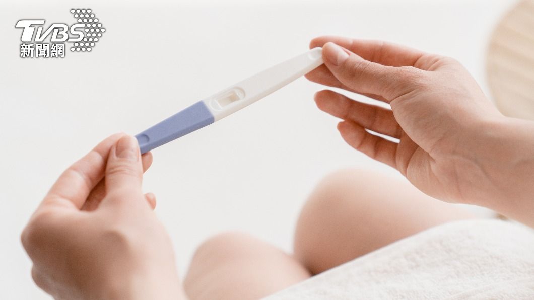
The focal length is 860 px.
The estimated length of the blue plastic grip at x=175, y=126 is 0.05 meters.
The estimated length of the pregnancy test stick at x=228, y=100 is 0.13 meters.
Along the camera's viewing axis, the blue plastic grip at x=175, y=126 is 0.55 meters out.
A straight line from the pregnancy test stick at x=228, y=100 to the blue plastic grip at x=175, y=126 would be 0.05 meters long.
